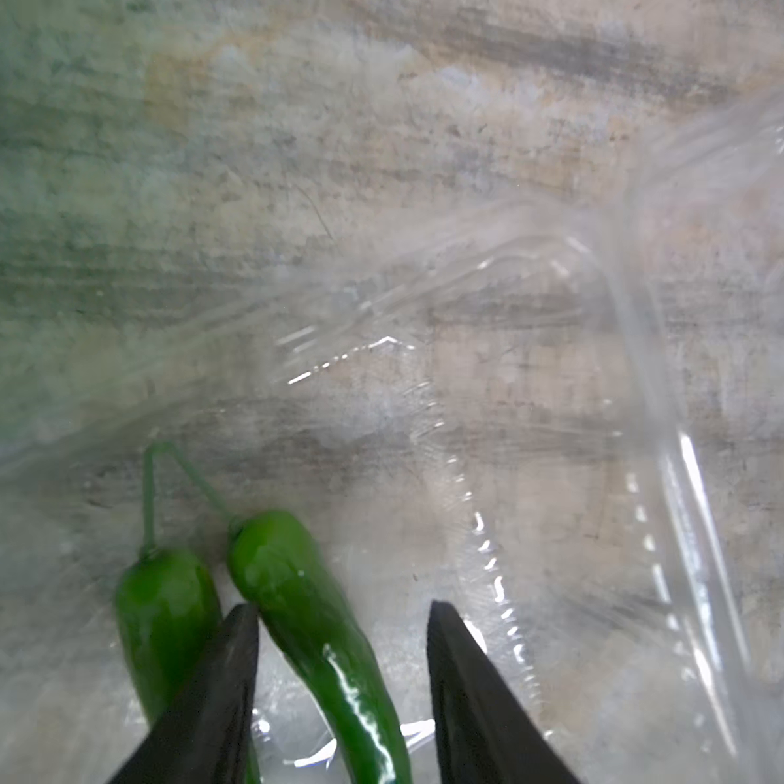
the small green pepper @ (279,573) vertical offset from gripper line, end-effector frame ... 0.4 inches up.
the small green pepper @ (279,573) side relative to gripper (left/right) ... Left.
